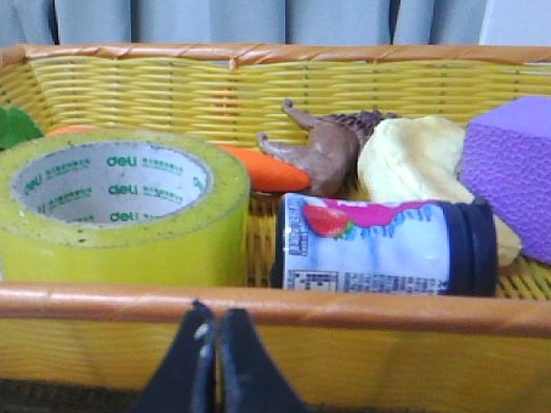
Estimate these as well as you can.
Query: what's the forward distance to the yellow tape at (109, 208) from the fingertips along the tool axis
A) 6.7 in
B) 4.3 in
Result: A) 6.7 in
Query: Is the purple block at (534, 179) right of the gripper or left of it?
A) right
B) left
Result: A) right
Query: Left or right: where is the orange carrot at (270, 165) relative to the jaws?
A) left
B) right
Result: B) right
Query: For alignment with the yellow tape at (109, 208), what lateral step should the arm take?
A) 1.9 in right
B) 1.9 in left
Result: B) 1.9 in left
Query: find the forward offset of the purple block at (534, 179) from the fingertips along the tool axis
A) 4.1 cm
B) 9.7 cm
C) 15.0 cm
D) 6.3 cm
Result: C) 15.0 cm
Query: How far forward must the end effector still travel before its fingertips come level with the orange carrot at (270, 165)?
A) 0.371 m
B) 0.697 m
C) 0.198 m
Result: C) 0.198 m
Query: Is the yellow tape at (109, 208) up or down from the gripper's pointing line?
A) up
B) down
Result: B) down
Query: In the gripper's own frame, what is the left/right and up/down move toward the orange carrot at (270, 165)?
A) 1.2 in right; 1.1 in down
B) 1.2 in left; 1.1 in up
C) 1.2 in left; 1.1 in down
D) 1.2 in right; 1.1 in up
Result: A) 1.2 in right; 1.1 in down
